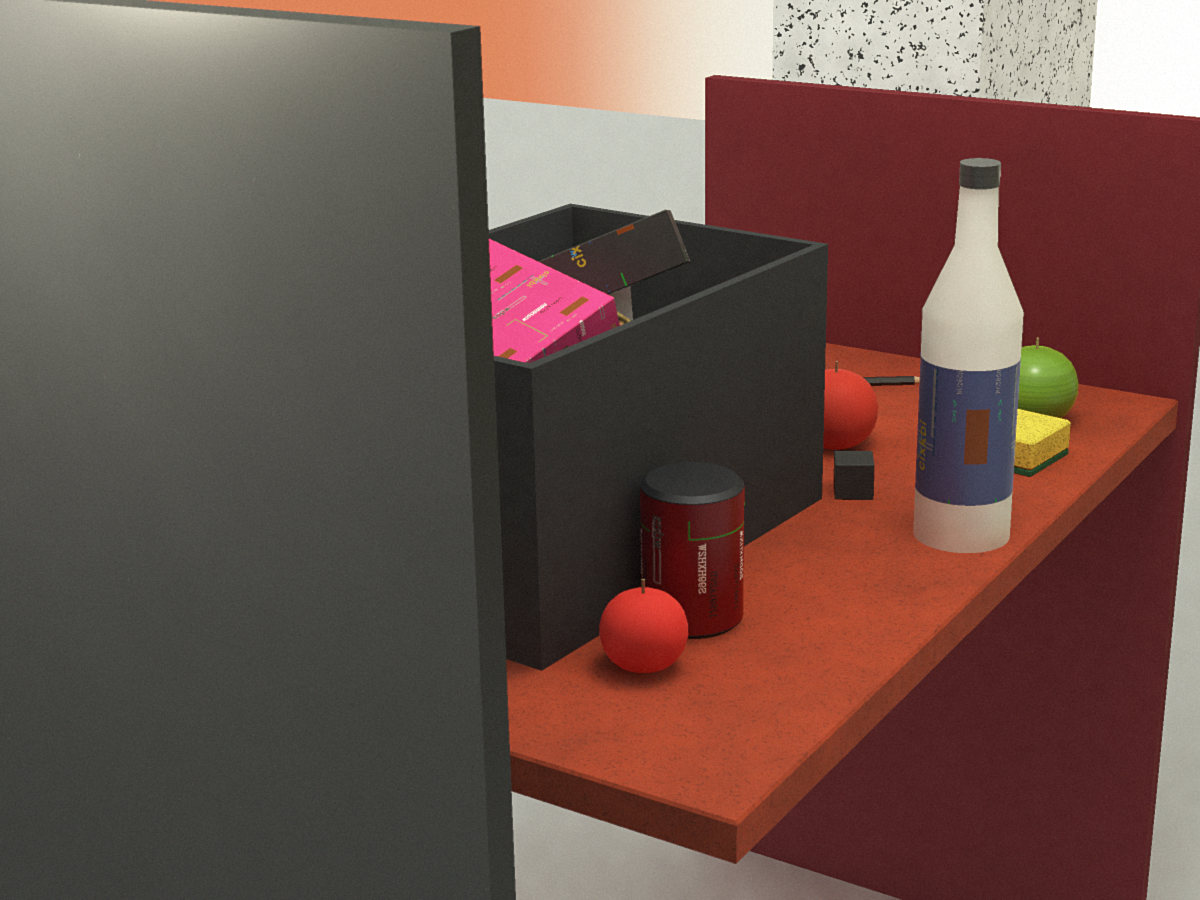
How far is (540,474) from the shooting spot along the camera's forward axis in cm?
127.6

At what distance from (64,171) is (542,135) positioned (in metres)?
5.488

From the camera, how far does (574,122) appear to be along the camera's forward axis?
6.505 meters

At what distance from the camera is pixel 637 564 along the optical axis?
1395mm

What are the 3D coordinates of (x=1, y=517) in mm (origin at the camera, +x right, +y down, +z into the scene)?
(-314, 35, 1004)

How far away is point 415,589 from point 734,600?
1.775ft

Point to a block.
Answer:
(853, 475)

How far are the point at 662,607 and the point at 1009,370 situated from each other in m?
0.353

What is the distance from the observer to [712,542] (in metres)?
1.336

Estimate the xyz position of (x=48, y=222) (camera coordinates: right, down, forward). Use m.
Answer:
(-0.263, -0.109, 0.913)

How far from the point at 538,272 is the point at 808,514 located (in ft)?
1.106

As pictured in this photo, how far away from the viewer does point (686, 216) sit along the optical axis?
5231 millimetres

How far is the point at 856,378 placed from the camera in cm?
169.2

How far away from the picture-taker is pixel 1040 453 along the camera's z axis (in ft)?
5.400

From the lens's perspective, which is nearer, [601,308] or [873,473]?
[601,308]

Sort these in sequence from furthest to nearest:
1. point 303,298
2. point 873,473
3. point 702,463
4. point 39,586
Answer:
1. point 873,473
2. point 702,463
3. point 39,586
4. point 303,298

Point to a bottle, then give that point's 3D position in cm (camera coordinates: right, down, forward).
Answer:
(969, 382), at (28.0, -5.1, 144.7)

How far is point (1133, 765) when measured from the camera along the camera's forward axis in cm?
196.7

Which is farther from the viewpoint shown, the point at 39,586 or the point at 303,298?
the point at 39,586
